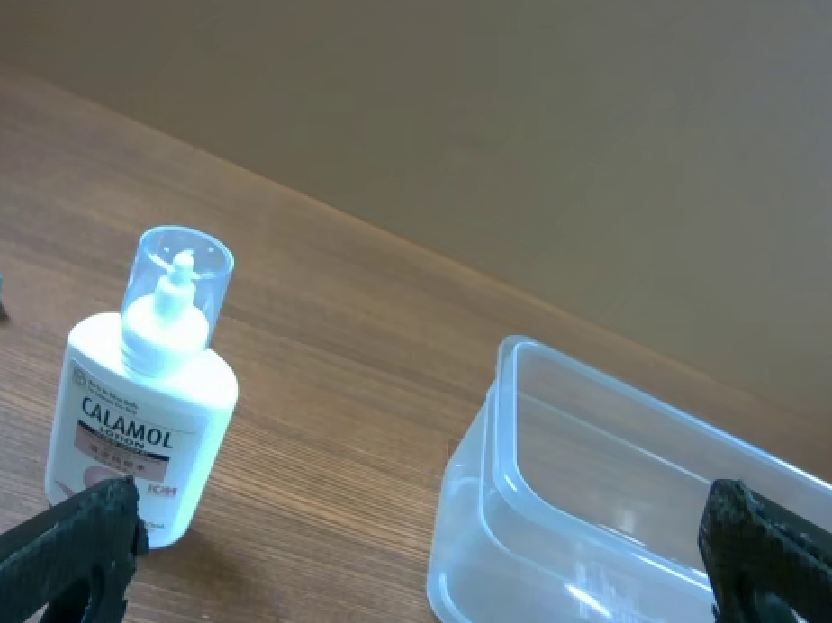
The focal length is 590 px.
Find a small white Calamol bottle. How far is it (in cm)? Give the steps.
Location: (148, 388)
Endpoints: (67, 353), (233, 408)
Size in pixels = sqrt((233 - 67)**2 + (408 - 353)**2) = 175 px
Physical size ~ 5.8 cm
Depth = focal length * physical size / size in pixels = 590 * 5.8 / 175 = 19.6 cm
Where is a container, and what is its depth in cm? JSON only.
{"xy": [586, 465], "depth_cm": 36.6}
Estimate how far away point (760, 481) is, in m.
0.351
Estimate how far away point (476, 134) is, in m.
0.566
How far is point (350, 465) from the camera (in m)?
0.332
